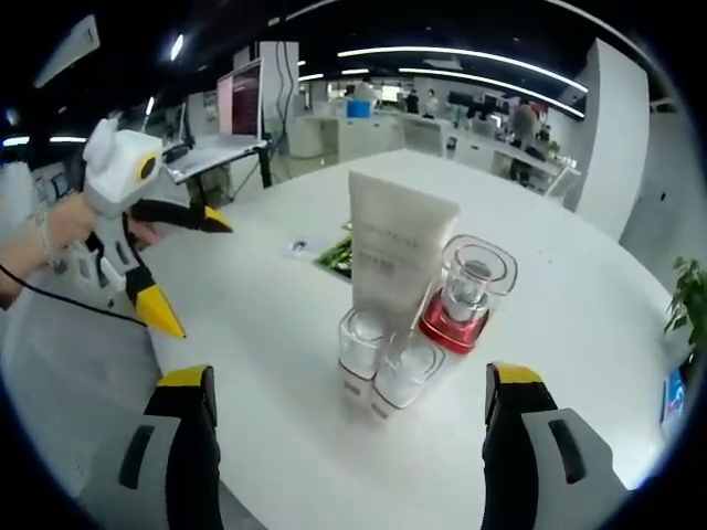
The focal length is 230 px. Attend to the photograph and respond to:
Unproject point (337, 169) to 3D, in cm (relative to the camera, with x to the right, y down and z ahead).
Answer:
(-4.3, -32.6, 74.4)

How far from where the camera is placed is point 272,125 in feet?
11.34

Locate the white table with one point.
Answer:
(576, 321)

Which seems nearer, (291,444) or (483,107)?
(291,444)

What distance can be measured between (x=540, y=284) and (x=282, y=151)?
417.6 cm

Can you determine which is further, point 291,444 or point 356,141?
point 356,141

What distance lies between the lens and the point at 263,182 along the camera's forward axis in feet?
2.50

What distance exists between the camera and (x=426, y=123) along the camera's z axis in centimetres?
164.5

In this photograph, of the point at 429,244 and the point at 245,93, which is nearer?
the point at 429,244

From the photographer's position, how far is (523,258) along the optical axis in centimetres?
37.5

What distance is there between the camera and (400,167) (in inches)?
30.84

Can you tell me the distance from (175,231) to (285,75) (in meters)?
4.23

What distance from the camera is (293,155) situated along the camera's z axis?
342.2cm

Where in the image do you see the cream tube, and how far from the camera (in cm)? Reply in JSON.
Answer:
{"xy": [393, 260], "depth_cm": 12.5}

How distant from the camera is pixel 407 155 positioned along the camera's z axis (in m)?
0.95

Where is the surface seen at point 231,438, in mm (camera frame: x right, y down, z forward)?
(-113, 164, 156)

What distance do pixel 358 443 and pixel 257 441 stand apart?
93mm

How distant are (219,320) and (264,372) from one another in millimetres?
103

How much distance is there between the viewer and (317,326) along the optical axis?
26.8 cm
